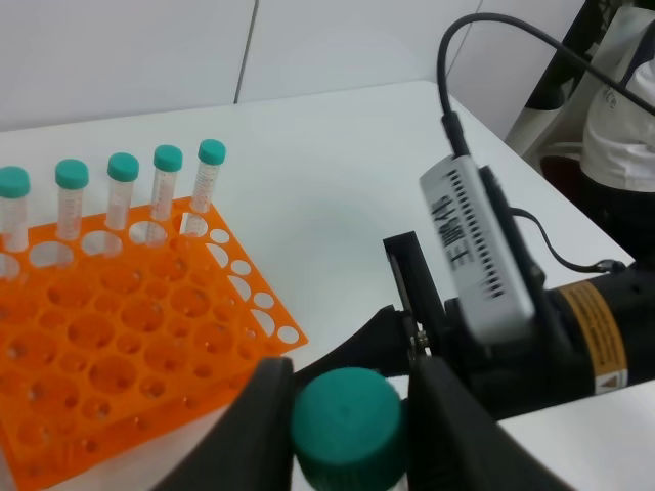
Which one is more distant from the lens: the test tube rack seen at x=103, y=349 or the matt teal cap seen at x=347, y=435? the test tube rack
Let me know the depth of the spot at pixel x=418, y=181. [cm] ~69.8 cm
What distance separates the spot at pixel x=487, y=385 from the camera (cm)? ~27.0 cm
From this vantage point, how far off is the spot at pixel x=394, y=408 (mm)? ~110 mm
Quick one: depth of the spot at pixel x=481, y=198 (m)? ~0.280 m
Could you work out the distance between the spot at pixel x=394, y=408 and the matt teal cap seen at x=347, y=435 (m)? ~0.010 m
